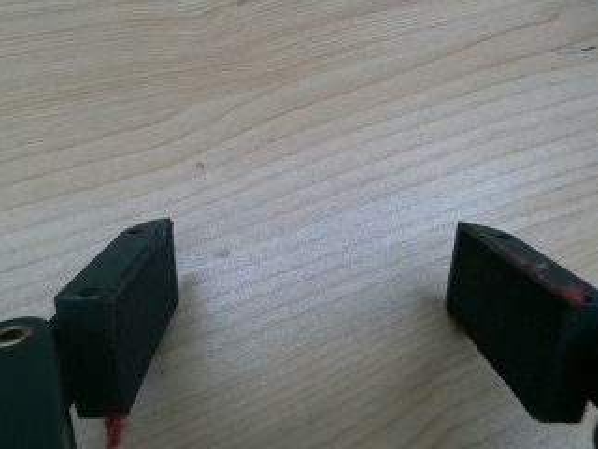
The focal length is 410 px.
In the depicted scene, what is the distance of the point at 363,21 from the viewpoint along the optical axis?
165 mm

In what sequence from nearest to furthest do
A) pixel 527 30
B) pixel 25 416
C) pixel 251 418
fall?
1. pixel 25 416
2. pixel 251 418
3. pixel 527 30

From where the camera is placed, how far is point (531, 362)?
6.9 cm

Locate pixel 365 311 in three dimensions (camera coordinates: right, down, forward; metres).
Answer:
(0.017, 0.023, 0.109)

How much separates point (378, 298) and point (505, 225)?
0.151 ft

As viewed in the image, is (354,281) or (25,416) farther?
(354,281)

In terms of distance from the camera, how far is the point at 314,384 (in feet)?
0.33

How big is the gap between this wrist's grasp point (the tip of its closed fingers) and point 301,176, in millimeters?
26

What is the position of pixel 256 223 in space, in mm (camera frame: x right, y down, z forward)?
(-13, 0, 118)

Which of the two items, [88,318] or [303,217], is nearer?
[88,318]

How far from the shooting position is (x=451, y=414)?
0.10 meters

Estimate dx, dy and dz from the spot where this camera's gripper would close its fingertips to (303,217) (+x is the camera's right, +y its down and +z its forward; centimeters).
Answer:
(-0.2, -0.9, 0.7)

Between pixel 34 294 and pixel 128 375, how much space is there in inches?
2.25

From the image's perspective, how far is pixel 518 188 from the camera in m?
0.13

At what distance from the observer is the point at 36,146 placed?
0.417ft

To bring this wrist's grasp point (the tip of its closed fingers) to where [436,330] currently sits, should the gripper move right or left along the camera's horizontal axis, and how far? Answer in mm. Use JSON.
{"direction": "right", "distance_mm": 33}

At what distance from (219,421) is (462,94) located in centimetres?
13.2

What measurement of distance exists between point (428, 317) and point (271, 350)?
0.04 meters

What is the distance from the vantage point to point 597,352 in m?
0.06

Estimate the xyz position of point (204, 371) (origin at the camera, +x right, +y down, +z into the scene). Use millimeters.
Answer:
(-24, 36, 99)

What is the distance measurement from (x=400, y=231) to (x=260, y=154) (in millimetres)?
50

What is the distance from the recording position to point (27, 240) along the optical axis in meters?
0.11

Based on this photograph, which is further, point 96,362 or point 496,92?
point 496,92

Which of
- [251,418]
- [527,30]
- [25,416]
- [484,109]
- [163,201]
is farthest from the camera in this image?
[527,30]

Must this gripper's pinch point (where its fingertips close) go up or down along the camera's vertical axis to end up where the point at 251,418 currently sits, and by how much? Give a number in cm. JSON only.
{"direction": "down", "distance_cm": 3.8}

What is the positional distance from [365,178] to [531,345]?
71 millimetres

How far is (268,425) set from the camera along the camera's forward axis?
0.311ft
